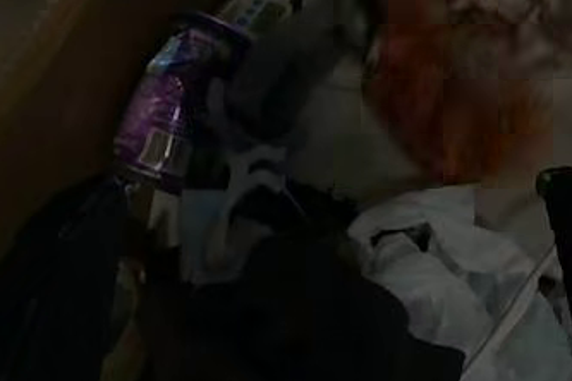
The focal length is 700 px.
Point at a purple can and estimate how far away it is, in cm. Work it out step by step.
Location: (162, 127)
Edges: (140, 177), (214, 20)
Size in the image = sqrt((214 - 140)^2 + (177 - 20)^2) = 174 px
Actual size: about 9.7 cm
Depth = focal length * actual size / size in the image = 700 * 9.7 / 174 = 39.0 cm
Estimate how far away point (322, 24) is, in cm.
40.5
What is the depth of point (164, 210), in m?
0.41
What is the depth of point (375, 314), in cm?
24.2
